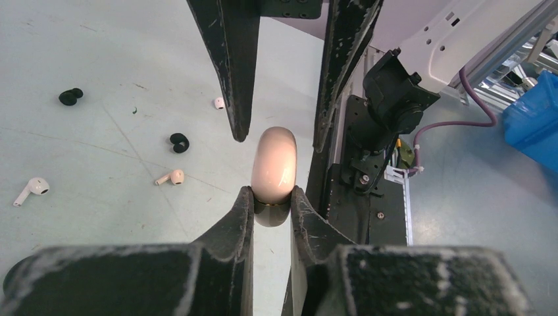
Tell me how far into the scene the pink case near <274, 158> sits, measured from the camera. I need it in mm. The range from the camera to the pink case near <274, 158> is 138 millimetres.
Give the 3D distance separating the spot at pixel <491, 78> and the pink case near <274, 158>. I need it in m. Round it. As the crow flies, the spot at pixel <491, 78> to the pink case near <274, 158> is 0.82 metres.
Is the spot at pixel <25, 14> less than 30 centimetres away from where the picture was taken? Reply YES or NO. NO.
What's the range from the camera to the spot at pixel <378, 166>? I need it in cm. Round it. Relative to the camera, the spot at pixel <378, 166> sits at a depth of 43 centimetres.
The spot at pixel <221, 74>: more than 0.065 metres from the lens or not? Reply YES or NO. YES.
